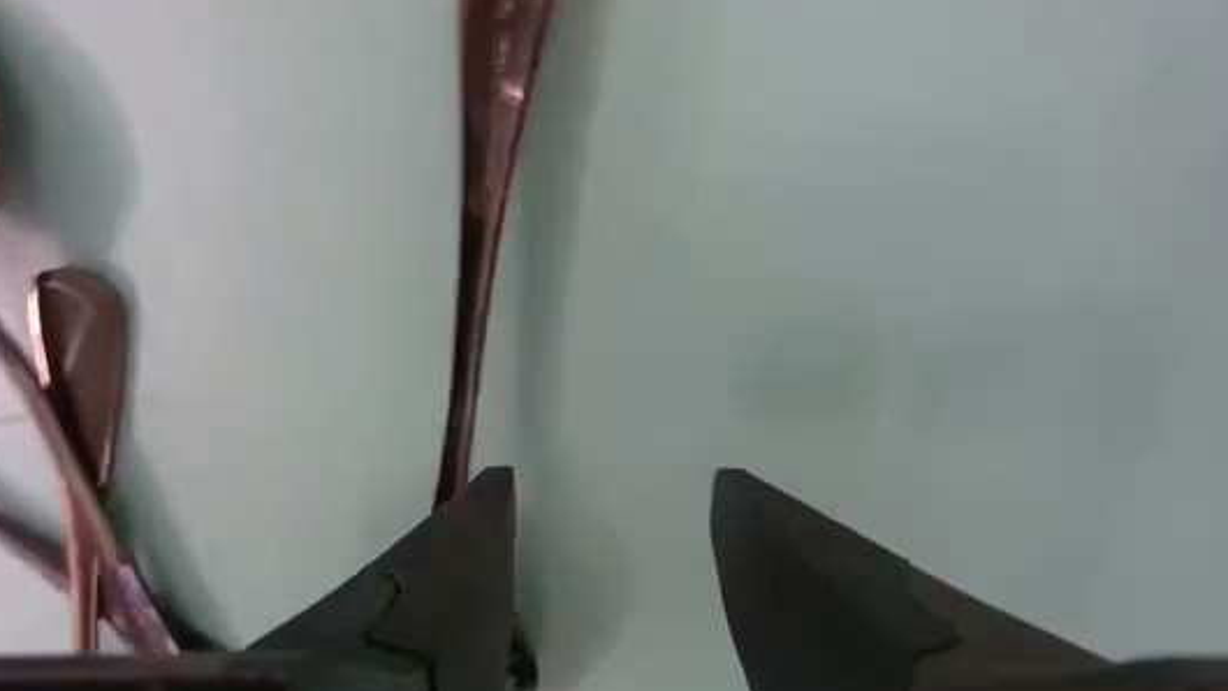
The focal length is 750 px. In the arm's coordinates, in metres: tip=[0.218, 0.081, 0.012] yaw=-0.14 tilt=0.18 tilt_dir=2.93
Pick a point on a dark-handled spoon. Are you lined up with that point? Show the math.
Dark-handled spoon: at (492, 221)
Spot straight below the gripper: (630, 434)
Gap right in the picture ≈ -0.022 m
Gap up in the picture ≈ 0.037 m
Picture right, in the arm's axes = (cos(yaw), sin(yaw)) = (cos(-0.14), sin(-0.14)) = (0.990, -0.140)
Picture up, in the arm's axes = (-sin(yaw), cos(yaw)) = (0.140, 0.990)
Move = gap right × picture right + gap up × picture up = -0.022 × (0.990, -0.140) + 0.037 × (0.140, 0.990) = (-0.017, 0.040) m
Target = tip + move = (0.218, 0.081) + (-0.017, 0.040) = (0.201, 0.121) m
Distance to move = √((-0.017)² + 0.040²) = 0.043 m
Lined up (within 0.02 m)? 0.043 ≥ 0.02, so no
